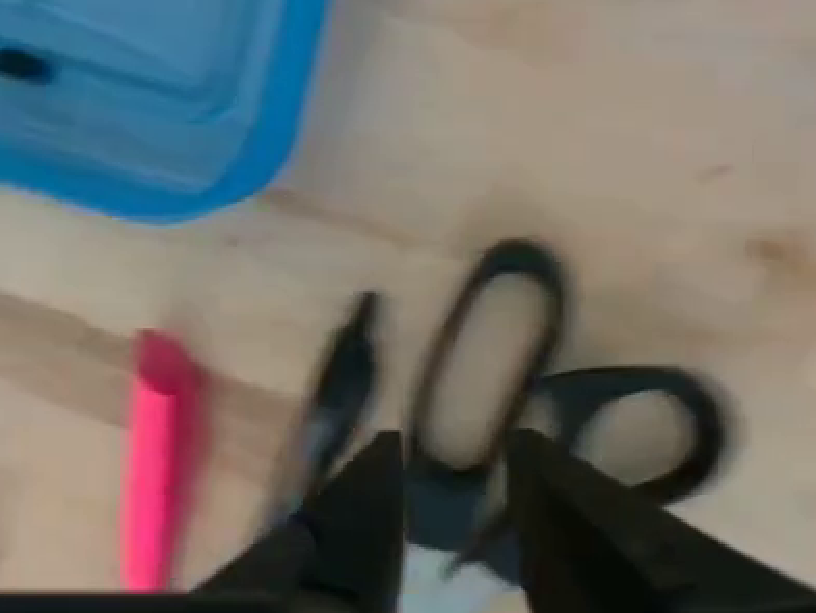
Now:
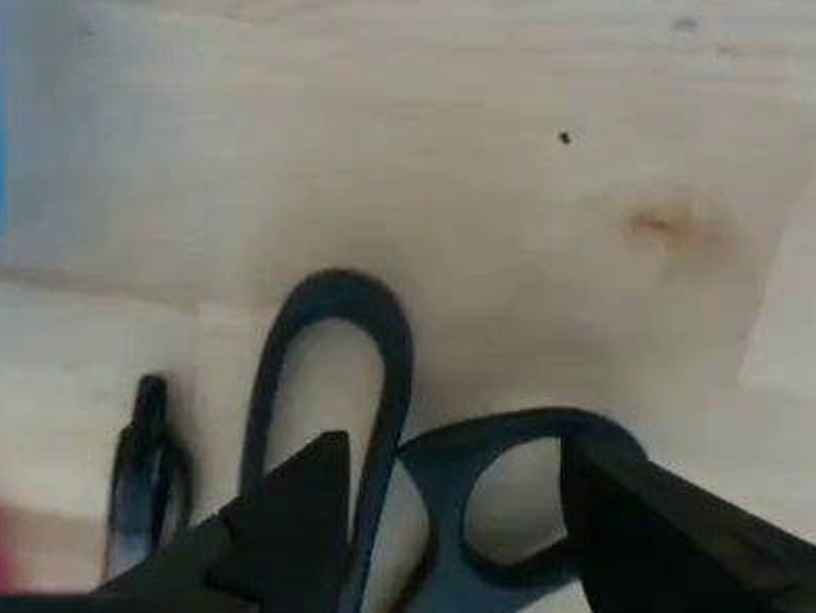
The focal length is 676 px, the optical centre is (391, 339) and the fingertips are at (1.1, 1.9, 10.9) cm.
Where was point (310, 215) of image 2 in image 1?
[514, 195]
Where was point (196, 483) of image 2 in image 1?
[374, 383]
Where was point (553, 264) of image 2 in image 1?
[683, 265]
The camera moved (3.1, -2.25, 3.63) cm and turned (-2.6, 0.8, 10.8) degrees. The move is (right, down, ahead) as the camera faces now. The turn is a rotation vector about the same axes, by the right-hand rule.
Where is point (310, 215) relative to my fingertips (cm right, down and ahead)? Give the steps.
Match in image 1: (514, 195)
Lens distortion: small
Corrected for the turn = (514, 195) rotated by (2.6, -0.8, -10.8) degrees = (473, 143)
Shift in x = 473 − 310 = 163 px
Pixels from centre = 473 − 391 = 82 px
Depth = (focal length × move right − pixels from centre × move ahead) ÷ shift = (676 × 3.1 − 82 × 3.63) ÷ 163 = (2095.6 − 297.66) ÷ 163 = 1797.94 ÷ 163 = 11.0 cm
Right of the camera = (x − centre x) × depth ÷ focal length = (310 − 391) × 11.0 ÷ 676 = -1.3 cm
Down from the camera = (y − centre y) × depth ÷ focal length = (215 − 339) × 11.0 ÷ 676 = -2.0 cm
From the fingertips = (right, down, depth) − fingertips = (-1.3, -2.0, 11.0) − (1.1, 1.9, 10.9) = (-2.4, -3.9, 0.1) cm
Would closing now pinch that exact spot? no
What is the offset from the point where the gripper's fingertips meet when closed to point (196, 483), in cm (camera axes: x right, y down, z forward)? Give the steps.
Match in image 1: (374, 383)
Lens distortion: small
Corrected for the turn = (374, 383) rotated by (2.6, -0.8, -10.8) degrees = (370, 356)
Shift in x = 370 − 196 = 174 px
Pixels from centre = 370 − 391 = -21 px
Depth = (focal length × move right − pixels from centre × move ahead) ÷ shift = (676 × 3.1 − (-21) × 3.63) ÷ 174 = (2095.6 − (-76.23)) ÷ 174 = 2171.83 ÷ 174 = 12.5 cm
Right of the camera = (x − centre x) × depth ÷ focal length = (196 − 391) × 12.5 ÷ 676 = -3.6 cm
Down from the camera = (y − centre y) × depth ÷ focal length = (483 − 339) × 12.5 ÷ 676 = 2.7 cm
From the fingertips = (right, down, depth) − fingertips = (-3.6, 2.7, 12.5) − (1.1, 1.9, 10.9) = (-4.7, 0.8, 1.6) cm
Would closing now pinch that exact spot? maybe
